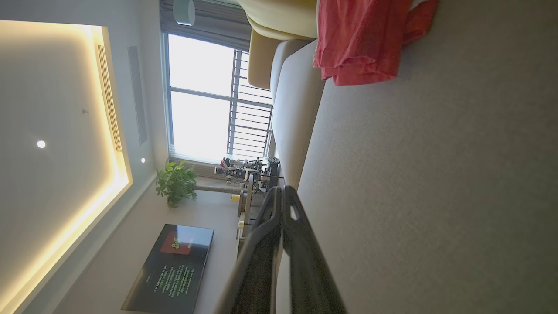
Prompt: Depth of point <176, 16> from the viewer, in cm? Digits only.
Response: 276.5

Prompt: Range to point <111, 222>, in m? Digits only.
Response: 3.088

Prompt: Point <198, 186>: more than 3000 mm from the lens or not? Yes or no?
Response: Yes.

